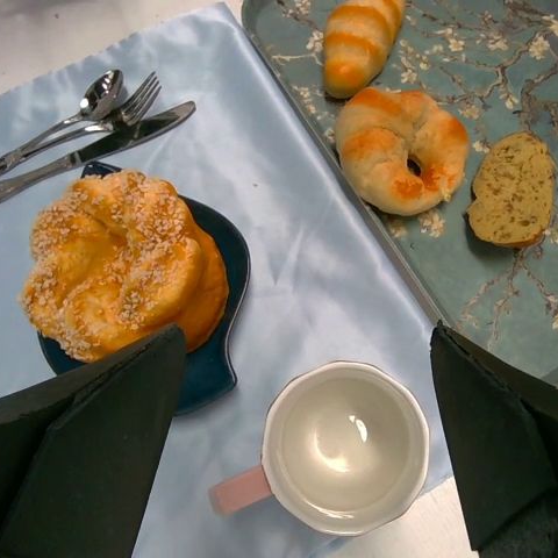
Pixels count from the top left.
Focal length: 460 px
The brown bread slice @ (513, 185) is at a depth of 0.350 m.
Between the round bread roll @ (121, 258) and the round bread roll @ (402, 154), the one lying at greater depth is the round bread roll @ (402, 154).
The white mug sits 0.319 m from the camera.
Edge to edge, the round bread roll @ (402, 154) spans 0.105 m.
